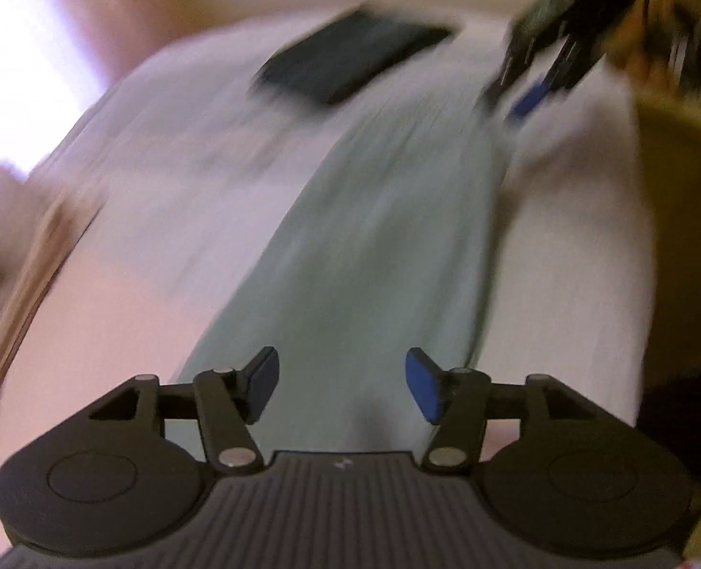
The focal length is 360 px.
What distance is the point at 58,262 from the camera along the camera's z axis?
1.591ft

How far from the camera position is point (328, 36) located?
0.554 metres

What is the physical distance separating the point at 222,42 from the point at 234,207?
68.3 cm

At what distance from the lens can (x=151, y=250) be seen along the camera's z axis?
42.8 cm

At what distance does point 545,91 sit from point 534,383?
0.271 metres

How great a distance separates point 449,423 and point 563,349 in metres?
0.210

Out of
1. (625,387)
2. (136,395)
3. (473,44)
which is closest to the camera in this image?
(136,395)

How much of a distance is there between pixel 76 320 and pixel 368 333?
43.8 cm

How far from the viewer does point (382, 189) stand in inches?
13.25

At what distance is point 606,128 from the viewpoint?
0.334m

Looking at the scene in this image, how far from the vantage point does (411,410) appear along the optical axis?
23.7 cm

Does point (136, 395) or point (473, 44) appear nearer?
point (136, 395)

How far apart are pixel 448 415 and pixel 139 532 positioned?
0.230ft

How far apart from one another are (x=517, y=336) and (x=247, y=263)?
0.908 feet

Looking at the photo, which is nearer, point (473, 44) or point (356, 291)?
point (356, 291)

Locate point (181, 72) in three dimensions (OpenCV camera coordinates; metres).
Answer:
(-0.443, -0.554, 0.742)

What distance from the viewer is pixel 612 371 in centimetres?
21.6

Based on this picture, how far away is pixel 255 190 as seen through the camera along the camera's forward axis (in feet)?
1.413

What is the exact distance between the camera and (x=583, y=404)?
7.7 centimetres

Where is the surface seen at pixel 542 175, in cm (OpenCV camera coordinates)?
(19.3, -11.0, 31.3)

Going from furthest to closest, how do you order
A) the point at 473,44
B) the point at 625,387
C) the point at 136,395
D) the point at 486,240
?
the point at 473,44 > the point at 486,240 > the point at 625,387 > the point at 136,395

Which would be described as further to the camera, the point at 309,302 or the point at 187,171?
the point at 187,171

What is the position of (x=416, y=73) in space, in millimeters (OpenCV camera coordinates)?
(98, -314, 460)
